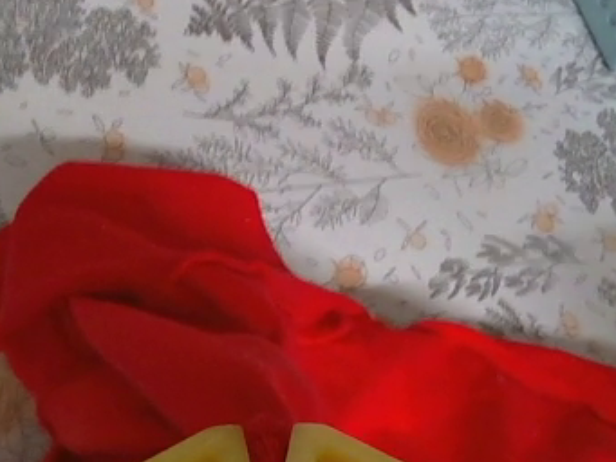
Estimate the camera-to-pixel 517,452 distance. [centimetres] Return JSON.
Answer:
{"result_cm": 29.1}
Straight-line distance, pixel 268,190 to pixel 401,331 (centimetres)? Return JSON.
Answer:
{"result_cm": 10.3}
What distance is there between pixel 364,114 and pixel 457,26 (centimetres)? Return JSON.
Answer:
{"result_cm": 11.0}
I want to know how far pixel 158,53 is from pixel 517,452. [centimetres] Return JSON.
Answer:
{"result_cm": 26.0}
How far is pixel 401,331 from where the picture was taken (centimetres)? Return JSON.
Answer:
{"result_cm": 31.4}
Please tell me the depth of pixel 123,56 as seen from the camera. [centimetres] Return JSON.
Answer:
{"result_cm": 36.3}
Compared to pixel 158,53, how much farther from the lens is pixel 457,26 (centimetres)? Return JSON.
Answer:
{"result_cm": 9.3}
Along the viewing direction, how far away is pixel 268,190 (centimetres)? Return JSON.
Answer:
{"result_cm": 36.5}
